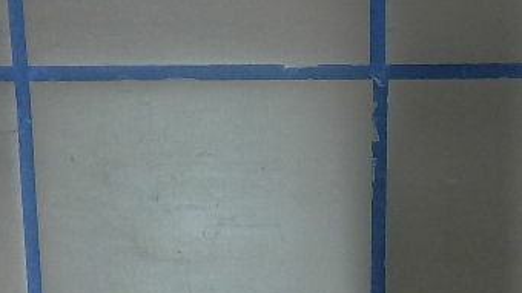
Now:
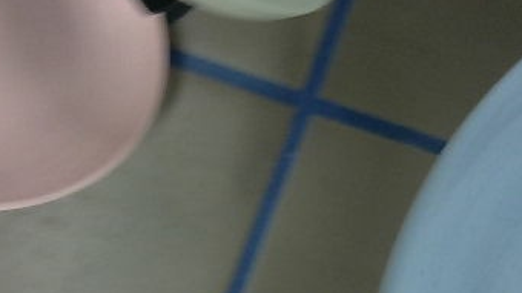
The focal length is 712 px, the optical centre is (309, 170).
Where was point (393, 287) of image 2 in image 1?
moved
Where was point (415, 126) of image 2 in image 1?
[116, 62]
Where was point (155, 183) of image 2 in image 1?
out of view
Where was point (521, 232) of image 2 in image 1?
out of view
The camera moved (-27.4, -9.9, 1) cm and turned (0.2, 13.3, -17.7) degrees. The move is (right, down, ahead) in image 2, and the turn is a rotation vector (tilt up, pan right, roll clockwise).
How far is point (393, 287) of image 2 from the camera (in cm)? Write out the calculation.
Match in image 1: it moved, so can't triangulate
Depth: about 15.9 cm
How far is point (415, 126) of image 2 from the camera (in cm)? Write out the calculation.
Match in image 1: (116, 62)
Lens distortion: small
With the camera's turn undone = (116, 62) rotated by (-0.2, -13.3, 17.7) degrees = (-26, -30)
Shift in x = -26 - 415 = -441 px
Pixels from centre = -26 - 309 = -335 px
Depth = (focal length * move right - pixels from centre * move ahead) / shift = (712 * (-27.4) - (-335) * 1) / (-441) = (-19508.8 - (-335)) / (-441) = -19173.8 / (-441) = 43.5 cm
